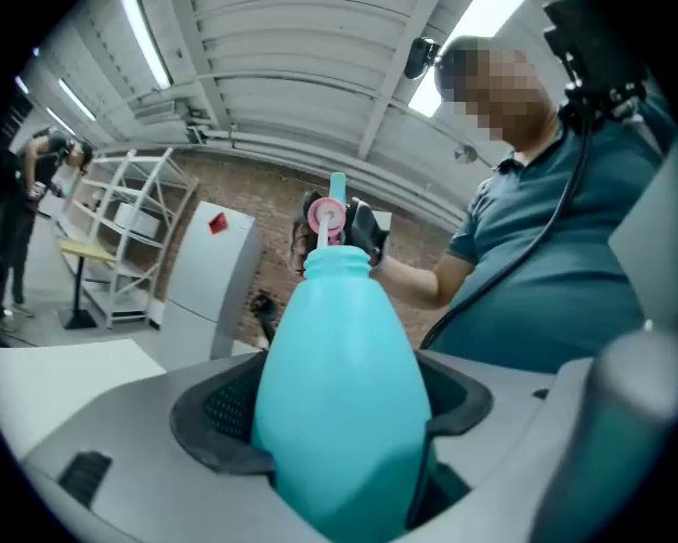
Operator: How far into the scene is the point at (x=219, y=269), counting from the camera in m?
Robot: Approximately 1.01 m.
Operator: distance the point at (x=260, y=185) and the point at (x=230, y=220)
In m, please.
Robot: That's roughly 0.94 m.
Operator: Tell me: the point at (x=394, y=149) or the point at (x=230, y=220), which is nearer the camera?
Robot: The point at (x=230, y=220) is closer to the camera.
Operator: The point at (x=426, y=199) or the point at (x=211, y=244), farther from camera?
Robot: The farther one is the point at (x=426, y=199).
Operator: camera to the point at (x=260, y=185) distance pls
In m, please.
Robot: It's about 1.73 m away.
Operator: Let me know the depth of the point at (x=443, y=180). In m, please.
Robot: Looks like 1.68 m.
